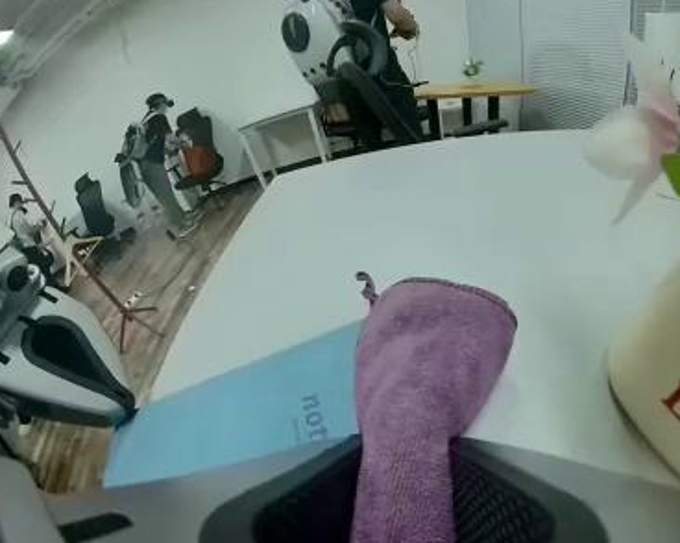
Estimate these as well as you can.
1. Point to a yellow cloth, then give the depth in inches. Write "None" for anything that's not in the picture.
None
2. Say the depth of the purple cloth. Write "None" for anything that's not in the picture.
3.5 inches
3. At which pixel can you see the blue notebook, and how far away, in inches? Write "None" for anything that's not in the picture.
(254, 407), 5.9 inches
